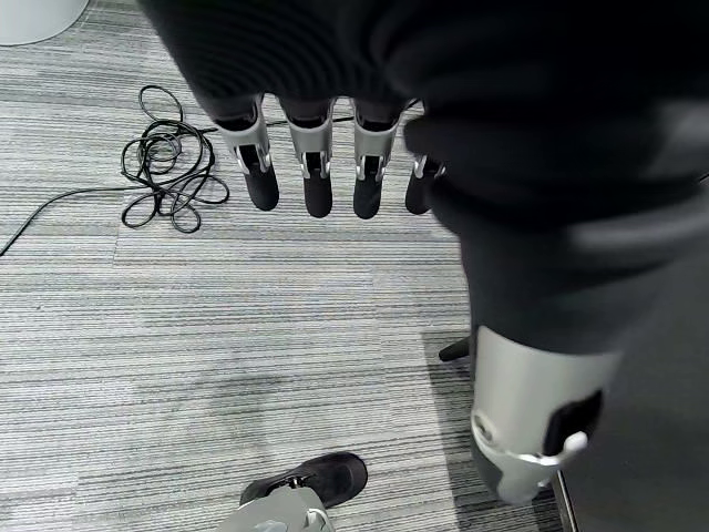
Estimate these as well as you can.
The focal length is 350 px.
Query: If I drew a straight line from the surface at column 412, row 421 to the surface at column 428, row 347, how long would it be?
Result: From the surface at column 412, row 421 to the surface at column 428, row 347 it is 13.5 cm.
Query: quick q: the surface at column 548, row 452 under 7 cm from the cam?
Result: nope
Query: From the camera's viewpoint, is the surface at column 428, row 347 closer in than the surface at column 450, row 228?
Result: nope
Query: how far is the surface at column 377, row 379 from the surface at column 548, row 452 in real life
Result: Taking depth into account, the surface at column 548, row 452 and the surface at column 377, row 379 are 52.1 cm apart.
